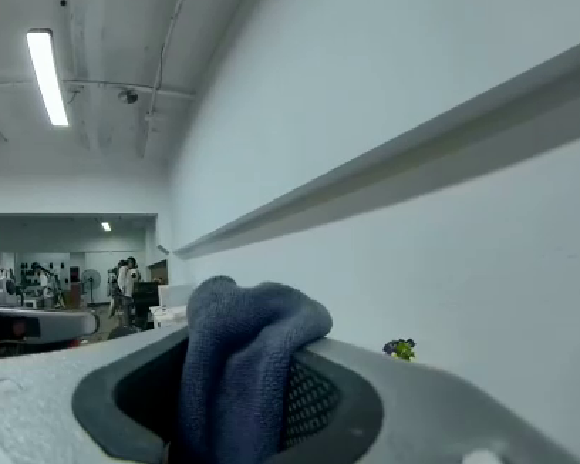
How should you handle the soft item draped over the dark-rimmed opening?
Pinch a raised fold of the fabric and lift it gently upward so it doesn't snag on the rim.

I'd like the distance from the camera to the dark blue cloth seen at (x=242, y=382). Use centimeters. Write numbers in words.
Eight centimetres

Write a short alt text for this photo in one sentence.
A cloth hangs over a dark-rimmed opening in a grey surface beside a white wall, with a workspace in the background.

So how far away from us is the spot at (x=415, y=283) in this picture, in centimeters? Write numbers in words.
Seventy-four centimetres

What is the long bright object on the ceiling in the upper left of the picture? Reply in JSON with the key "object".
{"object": "ceiling light"}

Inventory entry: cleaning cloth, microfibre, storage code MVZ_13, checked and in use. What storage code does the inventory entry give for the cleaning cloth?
Storage code MVZ_13

